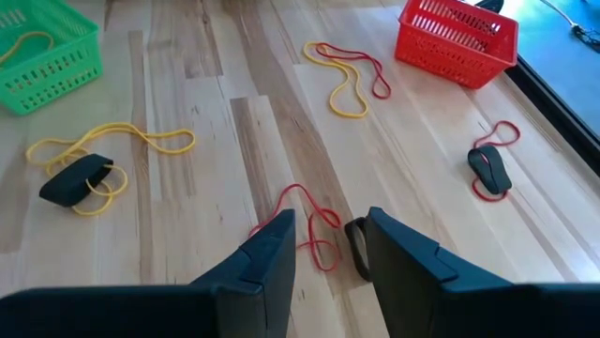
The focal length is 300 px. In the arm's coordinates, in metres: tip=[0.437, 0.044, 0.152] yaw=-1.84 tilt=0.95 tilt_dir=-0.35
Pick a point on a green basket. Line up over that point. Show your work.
Green basket: pixel (42, 73)
Spot straight below the gripper: (295, 303)
Offset right in the picture ≈ -0.243 m
Offset up in the picture ≈ 0.182 m
Picture right, in the arm's axes = (cos(yaw), sin(yaw)) = (cos(-1.84), sin(-1.84)) = (-0.266, -0.964)
Picture up, in the arm's axes = (-sin(yaw), cos(yaw)) = (0.964, -0.266)
Move = offset right × picture right + offset up × picture up = -0.243 × (-0.266, -0.964) + 0.182 × (0.964, -0.266) = (0.240, 0.186) m
Goal = tip + move = (0.437, 0.044) + (0.240, 0.186) = (0.677, 0.230) m
Length of the move = √(0.240² + 0.186²) = 0.304 m
Lined up already (within 0.02 m)? 0.304 ≥ 0.02, so no
